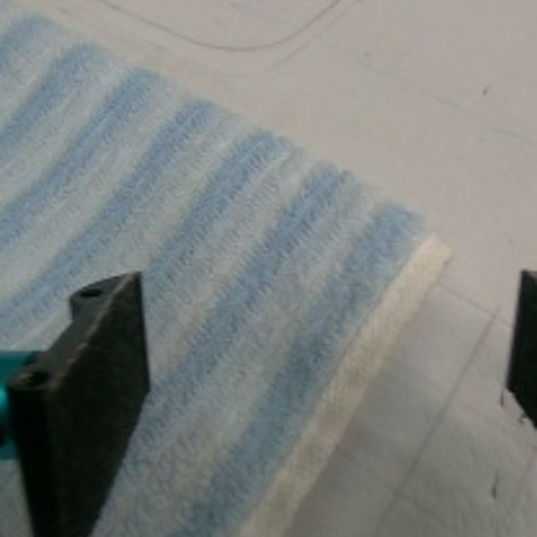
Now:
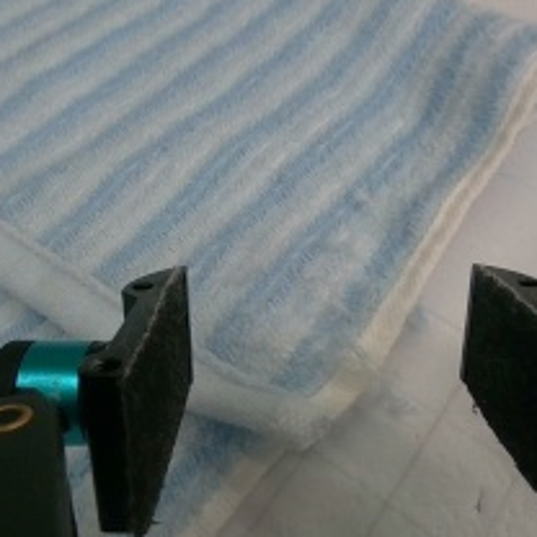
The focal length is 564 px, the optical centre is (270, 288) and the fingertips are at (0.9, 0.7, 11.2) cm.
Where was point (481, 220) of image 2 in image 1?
[488, 181]
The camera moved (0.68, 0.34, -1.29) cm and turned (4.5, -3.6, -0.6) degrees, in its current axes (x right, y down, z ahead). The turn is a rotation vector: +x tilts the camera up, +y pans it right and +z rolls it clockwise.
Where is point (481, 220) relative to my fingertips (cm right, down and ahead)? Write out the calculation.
Same point in image 1: (488, 181)
Lens distortion: small
Corrected for the turn = (488, 181) rotated by (-4.5, 3.6, 0.6) degrees = (528, 227)
Shift in x = 528 - 481 = 47 px
Pixels from centre = 528 - 270 = 258 px
Depth = (focal length * move right - pixels from centre * move ahead) / shift = (564 * 0.68 - 258 * (-1.29)) / 47 = (383.52 - (-332.82)) / 47 = 716.34 / 47 = 15.2 cm
Right of the camera = (x - centre x) * depth / focal length = (481 - 270) * 15.2 / 564 = 5.7 cm
Down from the camera = (y - centre y) * depth / focal length = (220 - 288) * 15.2 / 564 = -1.8 cm
From the fingertips = (right, down, depth) - fingertips = (5.7, -1.8, 15.2) - (0.9, 0.7, 11.2) = (4.8, -2.5, 4.0) cm
Is that point where the fingertips would close? no
